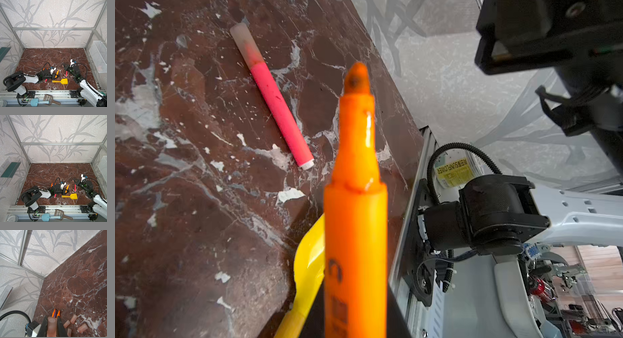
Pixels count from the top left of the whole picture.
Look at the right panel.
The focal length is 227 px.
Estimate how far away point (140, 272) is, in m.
0.112
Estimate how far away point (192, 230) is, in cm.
13.5
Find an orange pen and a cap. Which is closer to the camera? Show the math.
Orange pen: at (355, 197), depth ≈ 4.7 cm
Cap: at (243, 40), depth ≈ 20.0 cm
Compare the depths: 4.7 < 20.0
Closer to the camera: orange pen
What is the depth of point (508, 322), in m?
0.554
